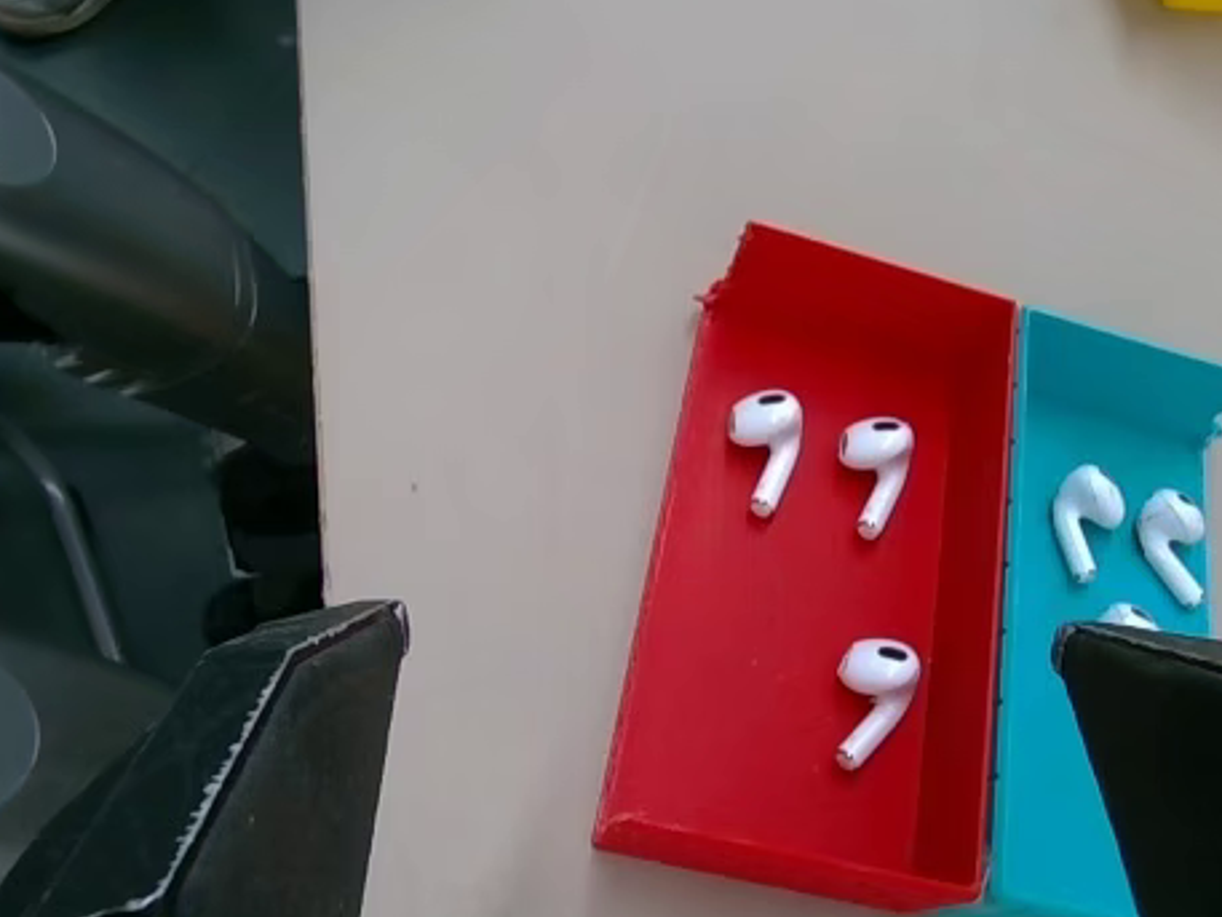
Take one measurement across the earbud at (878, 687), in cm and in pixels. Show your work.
True span ≈ 2.4 cm
Edge pixels: (878, 640), (878, 744)
Apparent span = 744 − 640 = 104 px
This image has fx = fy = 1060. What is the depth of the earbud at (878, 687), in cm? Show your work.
Depth = focal length × true span / apparent span = 1060 × 2.4 / 104 = 24.5 cm
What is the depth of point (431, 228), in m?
0.277
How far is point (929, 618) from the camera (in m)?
0.259
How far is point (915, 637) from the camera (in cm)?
25.6
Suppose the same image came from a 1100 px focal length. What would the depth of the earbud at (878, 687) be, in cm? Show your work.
Depth = focal length × true span / apparent span = 1100 × 2.4 / 104 = 25.4 cm
